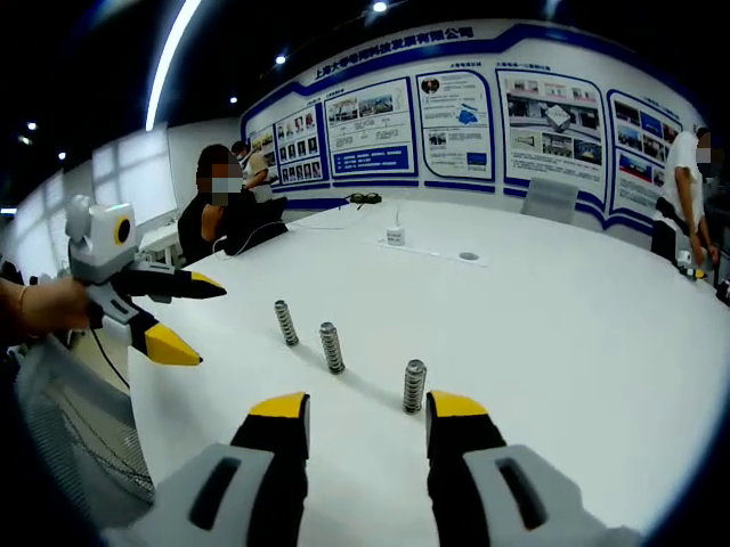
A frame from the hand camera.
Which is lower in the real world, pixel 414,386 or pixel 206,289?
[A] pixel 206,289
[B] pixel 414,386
B
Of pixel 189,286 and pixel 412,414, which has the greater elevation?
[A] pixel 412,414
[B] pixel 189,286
B
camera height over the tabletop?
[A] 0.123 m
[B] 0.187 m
B
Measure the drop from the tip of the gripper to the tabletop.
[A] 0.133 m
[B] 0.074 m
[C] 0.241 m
B
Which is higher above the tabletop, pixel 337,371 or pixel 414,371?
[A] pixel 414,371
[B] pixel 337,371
A
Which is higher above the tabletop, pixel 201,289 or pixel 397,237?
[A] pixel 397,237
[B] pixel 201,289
B
